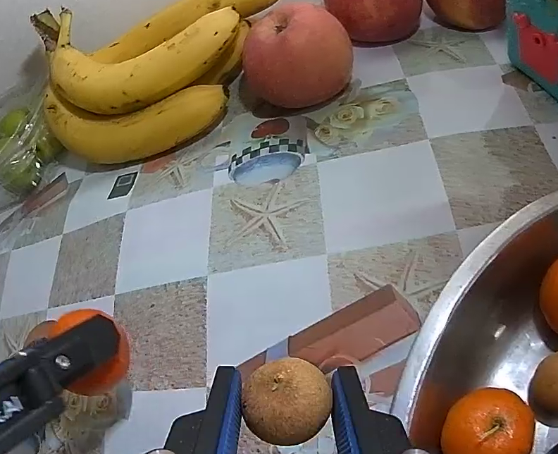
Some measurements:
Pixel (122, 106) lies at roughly 29 cm from the camera.
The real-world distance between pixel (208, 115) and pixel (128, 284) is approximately 13 cm.
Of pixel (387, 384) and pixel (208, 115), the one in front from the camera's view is pixel (387, 384).
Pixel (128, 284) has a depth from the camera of 26 cm.
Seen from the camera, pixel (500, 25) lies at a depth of 28 cm.
